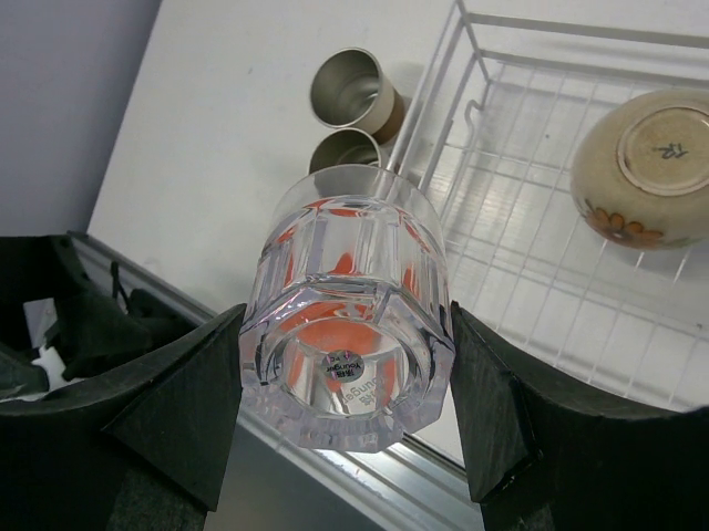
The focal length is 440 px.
Along the viewing direction, how far away is pixel (x=175, y=79)?
Looks like 0.634 m.
What distance is pixel (x=538, y=27) from the camera at?
Its depth is about 0.321 m.
What's the extra depth of pixel (x=163, y=242) beyond pixel (x=415, y=199)?
Approximately 0.455 m.
ok so pixel (x=214, y=153) and pixel (x=671, y=330), which one is further away from the camera in this shot
The farther one is pixel (x=214, y=153).
Judging from the image, how far is pixel (x=345, y=206) from pixel (x=175, y=79)?
Just about 0.611 m.
Quick one: depth of pixel (x=345, y=206)?
0.146 m from the camera.
